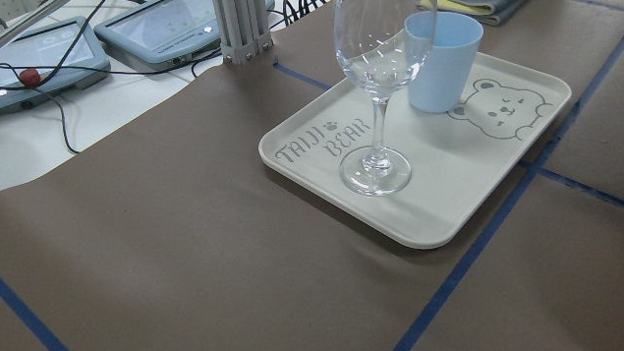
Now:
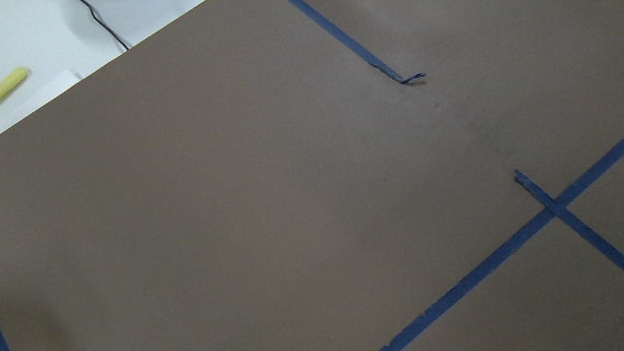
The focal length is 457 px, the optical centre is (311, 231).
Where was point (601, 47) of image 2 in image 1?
[314, 302]
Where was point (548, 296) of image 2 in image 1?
out of view
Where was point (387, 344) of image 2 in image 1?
out of view
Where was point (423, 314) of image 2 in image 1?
out of view
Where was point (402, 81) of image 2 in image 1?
out of view
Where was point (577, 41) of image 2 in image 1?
[289, 297]
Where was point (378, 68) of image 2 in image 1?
out of view
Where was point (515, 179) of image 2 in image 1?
out of view
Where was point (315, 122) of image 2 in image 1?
out of view
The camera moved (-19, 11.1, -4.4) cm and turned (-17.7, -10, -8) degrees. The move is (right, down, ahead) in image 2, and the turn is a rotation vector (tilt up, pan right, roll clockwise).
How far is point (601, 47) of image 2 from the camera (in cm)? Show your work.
Match in image 1: (314, 302)
Lens distortion: small
With the camera's turn undone = (314, 302) rotated by (17.7, 10, 8) degrees = (395, 165)
Parallax in x = 395 − 601 = -206 px
Pixels from centre = 395 − 311 = 84 px
Depth = (focal length × move right − pixels from centre × move ahead) / parallax = (457 × (-19) − 84 × (-4.4)) / (-206) = (-8683 − (-369.6)) / (-206) = -8313.4 / (-206) = 40.4 cm
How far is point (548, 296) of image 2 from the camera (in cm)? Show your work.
Match in image 1: out of view, so can't triangulate
Depth ≈ 32.3 cm
